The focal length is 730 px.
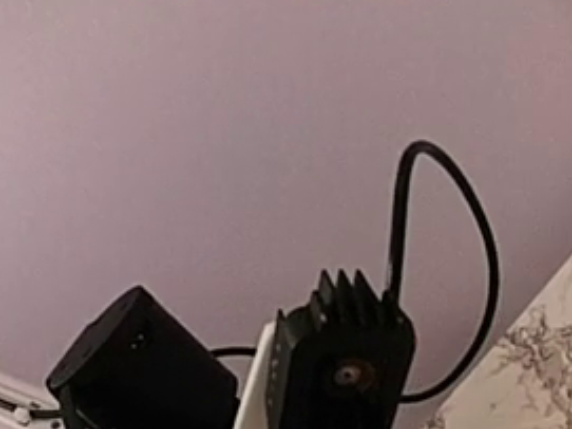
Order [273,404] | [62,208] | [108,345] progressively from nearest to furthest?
[273,404] < [108,345] < [62,208]

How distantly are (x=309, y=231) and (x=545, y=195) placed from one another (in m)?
0.281

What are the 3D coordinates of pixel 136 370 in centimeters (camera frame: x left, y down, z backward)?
(5.8, 5.8, -27.1)

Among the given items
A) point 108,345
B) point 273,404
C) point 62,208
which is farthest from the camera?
point 62,208

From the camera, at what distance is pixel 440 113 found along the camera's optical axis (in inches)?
31.46

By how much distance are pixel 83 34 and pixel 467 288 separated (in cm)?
50.9

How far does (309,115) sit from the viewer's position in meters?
0.783

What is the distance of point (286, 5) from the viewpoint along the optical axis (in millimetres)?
778

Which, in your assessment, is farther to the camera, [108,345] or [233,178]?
[233,178]

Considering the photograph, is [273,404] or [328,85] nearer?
[273,404]

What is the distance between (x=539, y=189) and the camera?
31.95 inches

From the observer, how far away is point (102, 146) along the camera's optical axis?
2.495ft

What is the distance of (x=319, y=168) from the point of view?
785 millimetres

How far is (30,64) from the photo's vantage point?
0.751 m

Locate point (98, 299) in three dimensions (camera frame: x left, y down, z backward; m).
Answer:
(0.202, 0.086, -0.762)

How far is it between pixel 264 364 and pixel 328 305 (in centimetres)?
3.4

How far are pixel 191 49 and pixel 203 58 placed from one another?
1.7cm

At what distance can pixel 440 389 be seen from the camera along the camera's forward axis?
0.750 meters

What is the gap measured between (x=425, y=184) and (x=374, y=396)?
0.617 metres

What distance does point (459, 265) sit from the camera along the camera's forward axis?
800 millimetres

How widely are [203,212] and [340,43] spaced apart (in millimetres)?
235

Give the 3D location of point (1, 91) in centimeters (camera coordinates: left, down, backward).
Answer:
(31.0, -13.7, -74.8)
